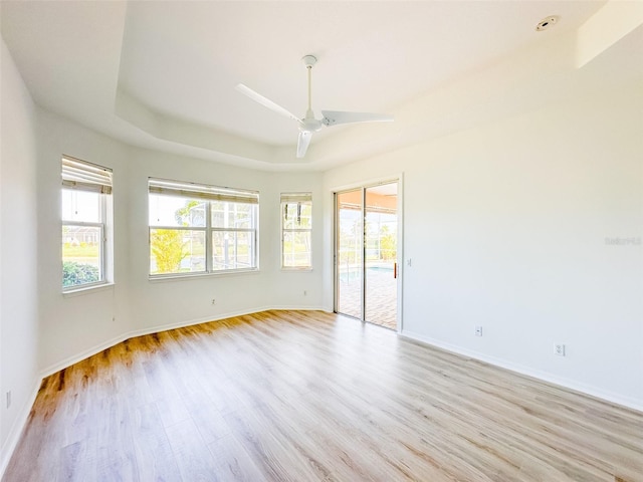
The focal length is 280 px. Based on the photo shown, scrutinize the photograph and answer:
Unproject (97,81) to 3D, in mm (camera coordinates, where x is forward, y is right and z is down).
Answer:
(2305, -1832, -1305)

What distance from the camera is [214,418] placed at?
2123 millimetres

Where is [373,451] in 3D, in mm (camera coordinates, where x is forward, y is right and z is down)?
(1799, 331, 1347)

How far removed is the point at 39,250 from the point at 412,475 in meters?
3.67

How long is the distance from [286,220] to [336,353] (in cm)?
280

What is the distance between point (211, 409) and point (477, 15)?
350cm

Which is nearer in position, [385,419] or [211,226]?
[385,419]

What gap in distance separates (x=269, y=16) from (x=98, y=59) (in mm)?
1261

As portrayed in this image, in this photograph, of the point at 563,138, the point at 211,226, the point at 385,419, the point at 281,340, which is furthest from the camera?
the point at 211,226

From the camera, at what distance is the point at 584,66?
6.79ft

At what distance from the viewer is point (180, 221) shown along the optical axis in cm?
436

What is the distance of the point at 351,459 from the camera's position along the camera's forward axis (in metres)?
1.74

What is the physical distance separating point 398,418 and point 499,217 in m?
2.29

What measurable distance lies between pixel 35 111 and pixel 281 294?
4.00 metres

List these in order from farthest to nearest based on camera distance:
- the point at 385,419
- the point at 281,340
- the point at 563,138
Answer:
the point at 281,340 → the point at 563,138 → the point at 385,419

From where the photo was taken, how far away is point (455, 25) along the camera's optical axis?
203 centimetres

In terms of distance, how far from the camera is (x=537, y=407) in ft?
7.48

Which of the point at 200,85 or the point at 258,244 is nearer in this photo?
the point at 200,85

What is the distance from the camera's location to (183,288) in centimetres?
436

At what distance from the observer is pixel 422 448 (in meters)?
1.83

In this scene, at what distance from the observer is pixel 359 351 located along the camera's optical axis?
3.38 meters

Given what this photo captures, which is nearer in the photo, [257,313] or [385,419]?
[385,419]

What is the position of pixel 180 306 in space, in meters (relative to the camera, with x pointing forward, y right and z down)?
(4.33, -2.18, 1.01)
